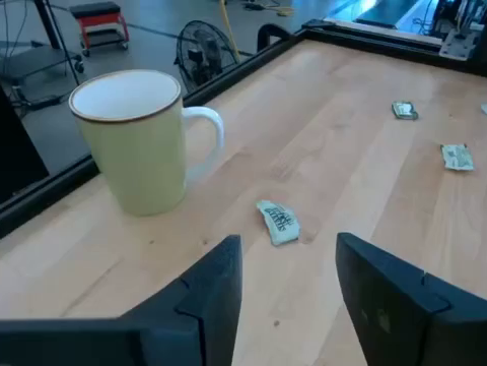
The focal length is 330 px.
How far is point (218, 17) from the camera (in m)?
3.745
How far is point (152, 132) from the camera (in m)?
0.272
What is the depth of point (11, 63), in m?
2.460
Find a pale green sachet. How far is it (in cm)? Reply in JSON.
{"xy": [281, 222], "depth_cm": 32.3}
